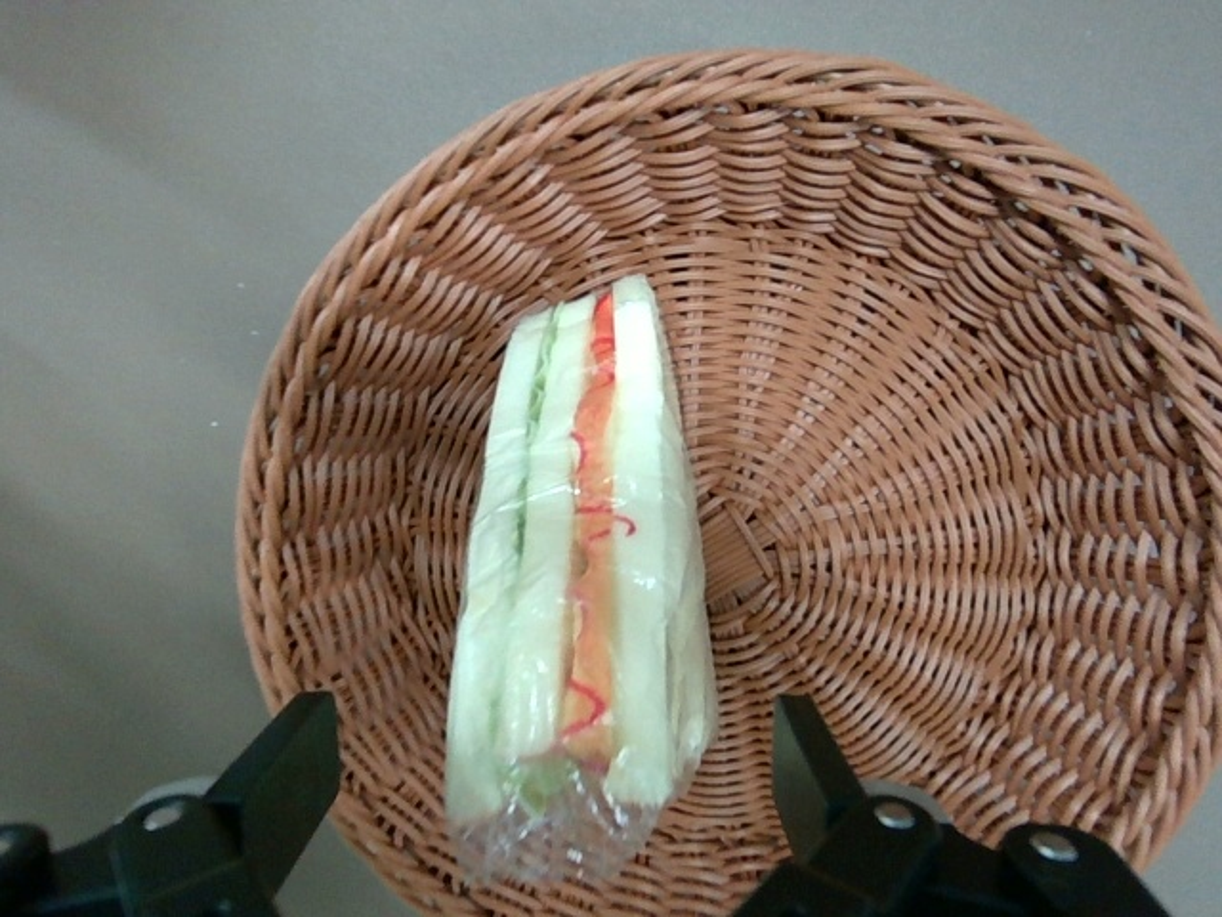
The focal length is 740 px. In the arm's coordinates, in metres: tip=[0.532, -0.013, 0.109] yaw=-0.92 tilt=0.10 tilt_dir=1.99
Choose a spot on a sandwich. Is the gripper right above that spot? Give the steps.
Sandwich: at (583, 595)
Where the gripper would land: (561, 705)
Gap right in the picture: about 0.005 m
Gap up in the picture: about 0.024 m
Picture right, in the arm's axes = (cos(yaw), sin(yaw)) = (cos(-0.92), sin(-0.92)) = (0.606, -0.796)
Picture up, in the arm's axes = (-sin(yaw), cos(yaw)) = (0.796, 0.606)
Move = gap right * picture right + gap up * picture up = 0.005 * (0.606, -0.796) + 0.024 * (0.796, 0.606) = (0.022, 0.011) m
New position = tip + move = (0.532, -0.013) + (0.022, 0.011) = (0.554, -0.002) m
Length of the move = sqrt(0.022^2 + 0.011^2) = 0.025 m
Lined up (within 0.02 m)? 0.025 >= 0.02, so no
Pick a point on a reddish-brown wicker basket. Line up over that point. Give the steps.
Reddish-brown wicker basket: at (917, 383)
Where the gripper would land: (561, 705)
Gap right in the picture: about 0.101 m
Gap up in the picture: about 0.068 m
Picture right, in the arm's axes = (cos(yaw), sin(yaw)) = (cos(-0.92), sin(-0.92)) = (0.606, -0.796)
Picture up, in the arm's axes = (-sin(yaw), cos(yaw)) = (0.796, 0.606)
Move = gap right * picture right + gap up * picture up = 0.101 * (0.606, -0.796) + 0.068 * (0.796, 0.606) = (0.115, -0.039) m
New position = tip + move = (0.532, -0.013) + (0.115, -0.039) = (0.647, -0.052) m
Length of the move = sqrt(0.115^2 + (-0.039)^2) = 0.121 m
Lined up to begin with (within 0.02 m)? 0.121 >= 0.02, so no
